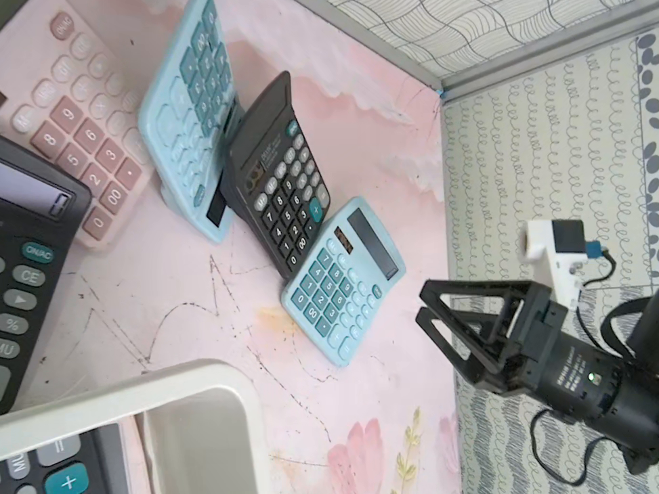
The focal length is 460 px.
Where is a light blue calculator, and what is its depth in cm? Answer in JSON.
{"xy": [347, 274], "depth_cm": 50.4}
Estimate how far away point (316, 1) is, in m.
0.54
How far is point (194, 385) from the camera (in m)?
0.22
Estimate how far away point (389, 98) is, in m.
0.62
